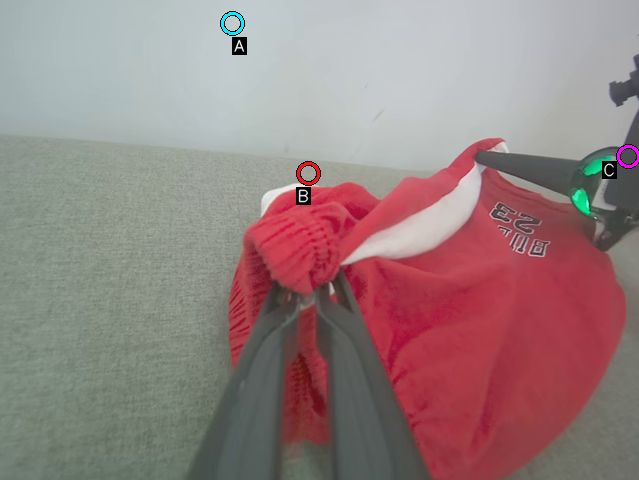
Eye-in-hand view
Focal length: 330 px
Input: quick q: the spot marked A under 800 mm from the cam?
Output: yes
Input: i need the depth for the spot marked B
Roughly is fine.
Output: 285 mm
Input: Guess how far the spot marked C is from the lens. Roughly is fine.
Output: 185 mm
